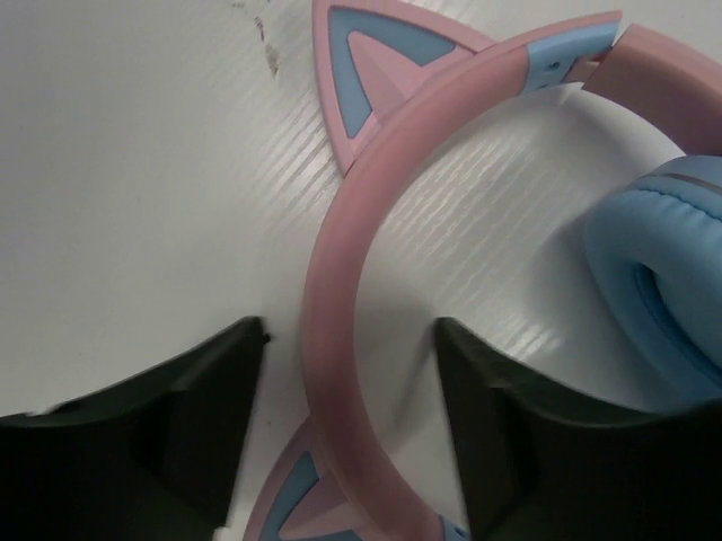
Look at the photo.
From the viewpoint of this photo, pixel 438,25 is 119 mm away.
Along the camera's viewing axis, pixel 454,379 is 121 mm out.
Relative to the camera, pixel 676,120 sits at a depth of 116 mm.
